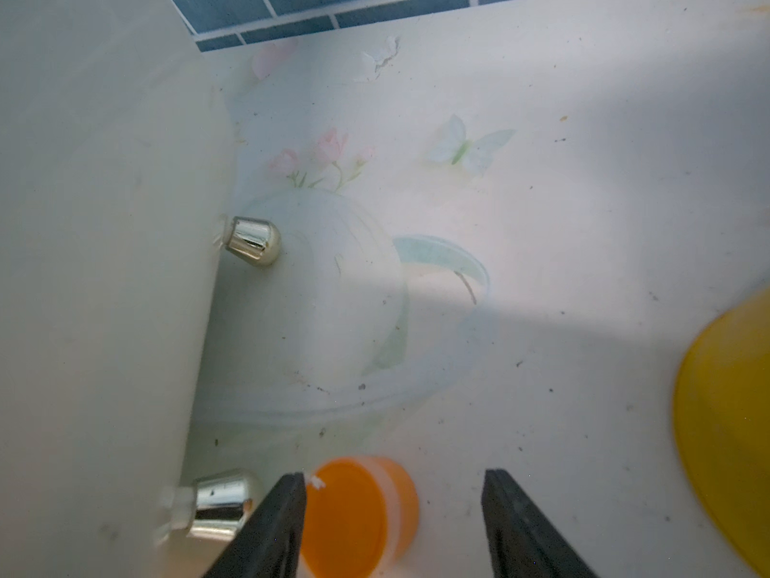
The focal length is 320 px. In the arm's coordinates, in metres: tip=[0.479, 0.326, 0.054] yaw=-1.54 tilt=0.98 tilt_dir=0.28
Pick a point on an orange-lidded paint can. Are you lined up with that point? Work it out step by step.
Orange-lidded paint can: at (358, 516)
Where the gripper would land, going straight down: (415, 483)
Gap right in the image ≈ -0.010 m
Gap up in the image ≈ -0.008 m
Image right, in the arm's axes = (cos(yaw), sin(yaw)) = (cos(-1.54), sin(-1.54)) = (0.031, -1.000)
Image up, in the arm's axes = (-sin(yaw), cos(yaw)) = (1.000, 0.031)
Move = gap right × image right + gap up × image up = -0.010 × (0.031, -1.000) + (-0.008) × (1.000, 0.031) = (-0.008, 0.010) m
Goal = tip + move = (0.479, 0.326) + (-0.008, 0.010) = (0.471, 0.336) m
Length of the move = √((-0.008)² + 0.010²) = 0.013 m
Lined up (within 0.02 m)? 0.013 < 0.02, so yes
